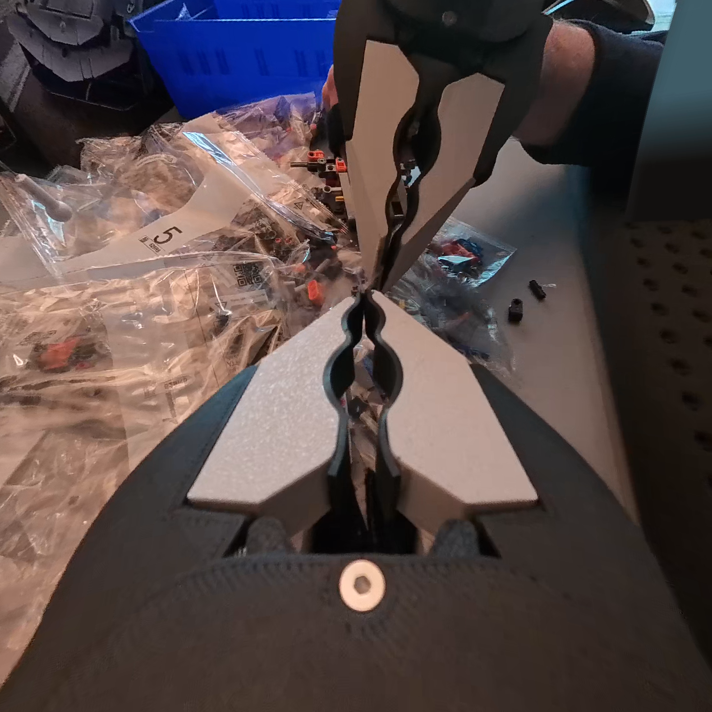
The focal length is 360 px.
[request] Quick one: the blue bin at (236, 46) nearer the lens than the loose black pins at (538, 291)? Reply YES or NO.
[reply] NO
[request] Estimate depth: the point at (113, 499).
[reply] About 6.7 cm from the camera.
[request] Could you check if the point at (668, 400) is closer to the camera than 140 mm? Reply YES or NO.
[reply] NO
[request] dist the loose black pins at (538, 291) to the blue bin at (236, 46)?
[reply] Roughly 40.8 cm.
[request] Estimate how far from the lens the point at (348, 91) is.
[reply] About 14.5 cm from the camera.
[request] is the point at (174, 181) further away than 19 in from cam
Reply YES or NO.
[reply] NO
